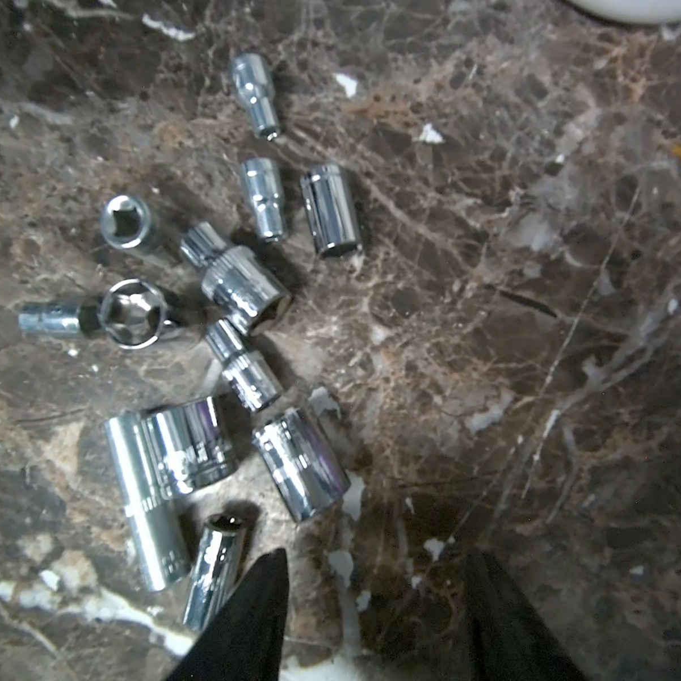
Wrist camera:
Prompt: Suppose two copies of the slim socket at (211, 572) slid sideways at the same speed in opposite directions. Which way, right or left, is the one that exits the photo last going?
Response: right

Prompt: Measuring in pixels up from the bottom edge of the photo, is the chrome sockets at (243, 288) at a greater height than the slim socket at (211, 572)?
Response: yes

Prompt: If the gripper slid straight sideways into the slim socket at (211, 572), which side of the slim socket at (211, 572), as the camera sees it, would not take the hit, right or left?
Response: left

